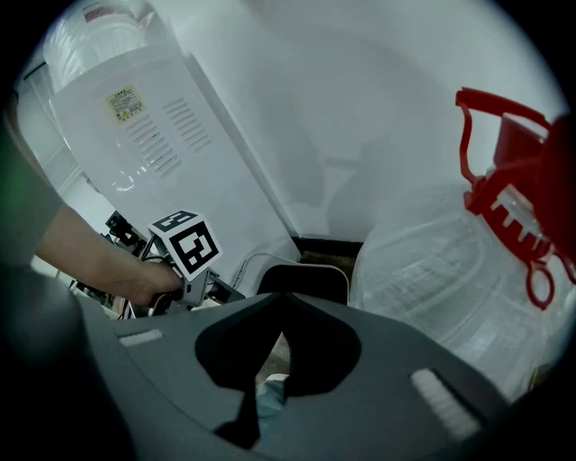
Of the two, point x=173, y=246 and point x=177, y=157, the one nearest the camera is point x=173, y=246.
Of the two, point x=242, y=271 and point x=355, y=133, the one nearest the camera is point x=355, y=133.
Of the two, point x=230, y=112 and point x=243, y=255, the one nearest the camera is point x=230, y=112.
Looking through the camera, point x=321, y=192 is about 33.5 centimeters away.
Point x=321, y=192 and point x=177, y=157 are 32.4 centimeters apart.
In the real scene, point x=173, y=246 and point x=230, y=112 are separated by 30.3 centimeters, point to point.
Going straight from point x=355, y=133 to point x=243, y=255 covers 37.2 centimeters.
